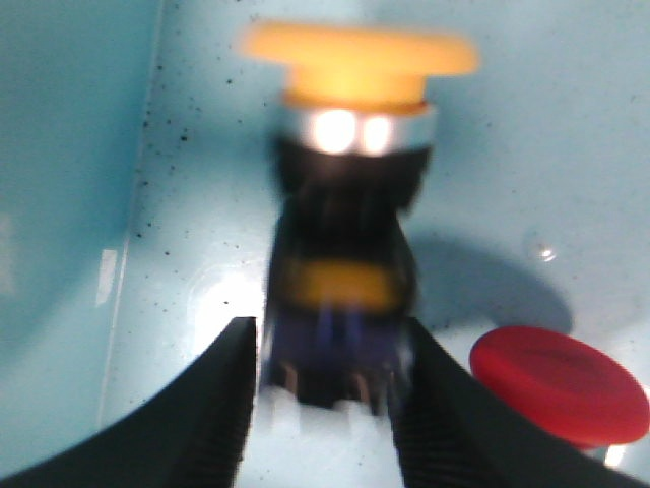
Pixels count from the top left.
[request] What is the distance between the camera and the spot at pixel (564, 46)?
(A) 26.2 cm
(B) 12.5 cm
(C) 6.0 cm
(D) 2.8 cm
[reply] B
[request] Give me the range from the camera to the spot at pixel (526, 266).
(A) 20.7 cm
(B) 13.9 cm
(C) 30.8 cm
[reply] B
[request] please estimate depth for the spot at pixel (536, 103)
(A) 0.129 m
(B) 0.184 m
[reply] A
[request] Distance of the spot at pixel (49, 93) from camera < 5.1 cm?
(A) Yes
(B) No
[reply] B
